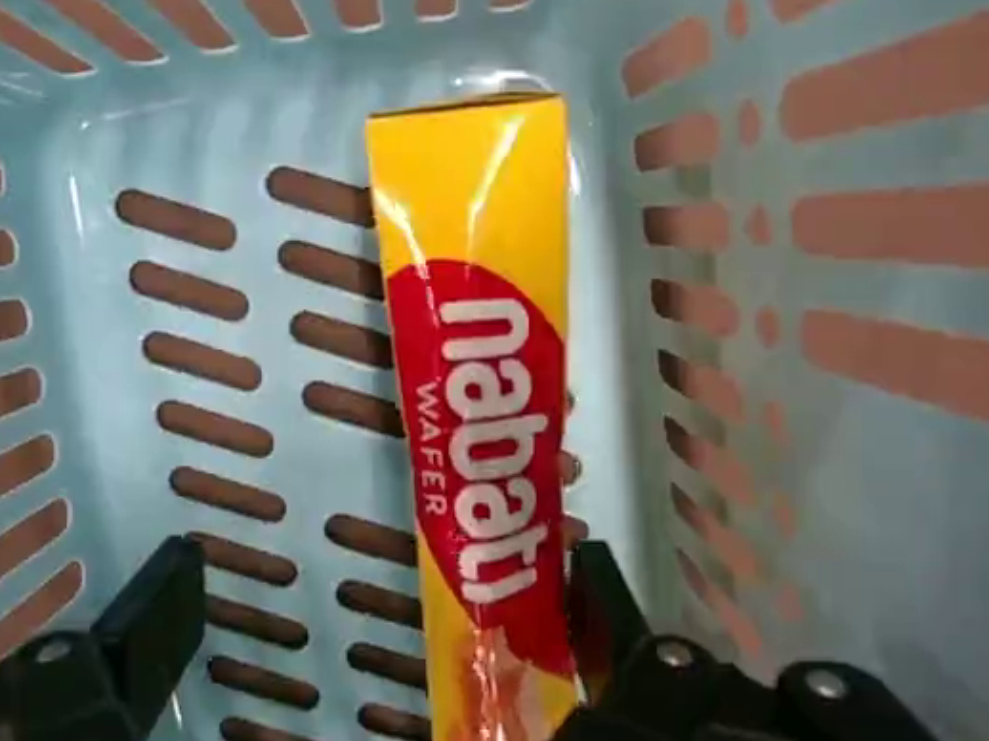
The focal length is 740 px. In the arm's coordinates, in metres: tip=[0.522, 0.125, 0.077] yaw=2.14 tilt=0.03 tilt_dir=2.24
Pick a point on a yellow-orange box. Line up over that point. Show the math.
Yellow-orange box: pixel (478, 444)
Where the gripper would land: (400, 452)
Offset right in the picture: about 0.018 m
Offset up in the picture: about 0.028 m
Picture right, in the arm's axes = (cos(yaw), sin(yaw)) = (cos(2.14), sin(2.14)) = (-0.539, 0.842)
Picture up, in the arm's axes = (-sin(yaw), cos(yaw)) = (-0.842, -0.539)
Move = offset right * picture right + offset up * picture up = 0.018 * (-0.539, 0.842) + 0.028 * (-0.842, -0.539) = (-0.033, 0.000) m
Goal = tip + move = (0.522, 0.125) + (-0.033, 0.000) = (0.489, 0.125) m
Length of the move = sqrt((-0.033)^2 + 0.000^2) = 0.033 m
Lined up already (within 0.02 m)? 0.033 >= 0.02, so no
